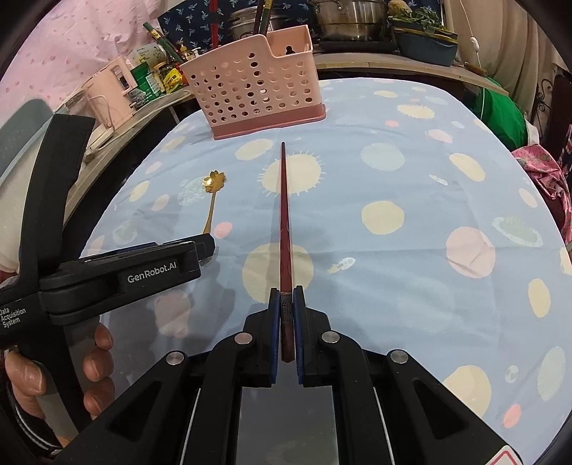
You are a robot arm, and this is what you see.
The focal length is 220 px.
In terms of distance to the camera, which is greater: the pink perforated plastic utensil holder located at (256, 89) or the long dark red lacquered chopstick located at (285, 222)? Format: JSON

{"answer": "pink perforated plastic utensil holder"}

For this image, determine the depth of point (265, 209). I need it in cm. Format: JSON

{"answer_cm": 20.0}

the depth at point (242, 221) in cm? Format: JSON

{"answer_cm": 19.8}

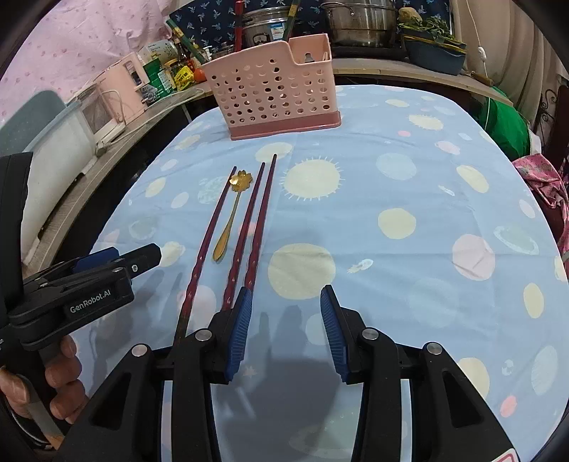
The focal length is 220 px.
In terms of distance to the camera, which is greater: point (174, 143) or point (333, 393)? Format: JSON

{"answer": "point (174, 143)"}

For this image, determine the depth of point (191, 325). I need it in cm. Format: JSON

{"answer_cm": 16.3}

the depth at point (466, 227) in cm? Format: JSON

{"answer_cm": 15.3}

